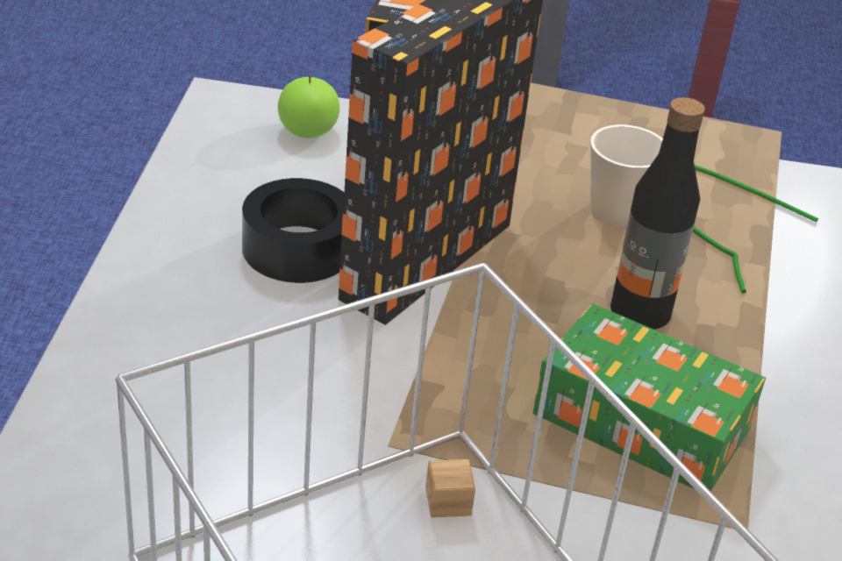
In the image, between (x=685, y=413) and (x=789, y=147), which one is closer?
(x=685, y=413)

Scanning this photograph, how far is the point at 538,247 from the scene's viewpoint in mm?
1425

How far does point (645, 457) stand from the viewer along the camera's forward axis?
118.0 cm

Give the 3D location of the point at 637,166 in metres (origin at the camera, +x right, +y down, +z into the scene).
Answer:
(0.219, -0.115, 1.405)

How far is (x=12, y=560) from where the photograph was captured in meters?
1.054

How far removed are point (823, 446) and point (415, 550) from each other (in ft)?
1.274

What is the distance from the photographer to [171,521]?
109.7cm

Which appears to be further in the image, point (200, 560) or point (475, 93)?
point (475, 93)

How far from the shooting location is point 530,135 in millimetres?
1596

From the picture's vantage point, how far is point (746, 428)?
121.2cm

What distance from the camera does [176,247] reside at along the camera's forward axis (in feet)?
4.518

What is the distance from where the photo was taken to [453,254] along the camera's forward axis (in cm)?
136.4

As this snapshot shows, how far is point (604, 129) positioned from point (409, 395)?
0.401 m

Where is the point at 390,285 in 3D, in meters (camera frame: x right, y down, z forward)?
(-0.028, 0.004, 1.280)

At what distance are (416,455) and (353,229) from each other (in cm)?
22.4

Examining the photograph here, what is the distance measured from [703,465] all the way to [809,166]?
569 millimetres

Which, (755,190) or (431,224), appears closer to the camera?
(431,224)

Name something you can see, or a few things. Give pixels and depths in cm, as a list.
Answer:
- cup [618,177]: 141.7 cm
